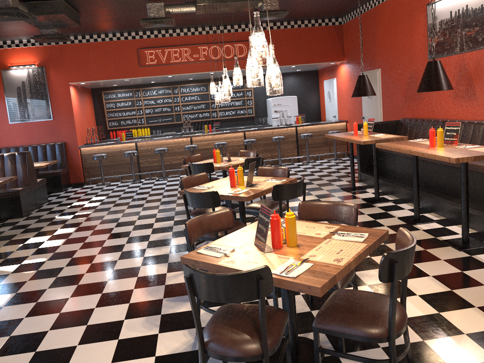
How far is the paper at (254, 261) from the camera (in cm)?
241.1
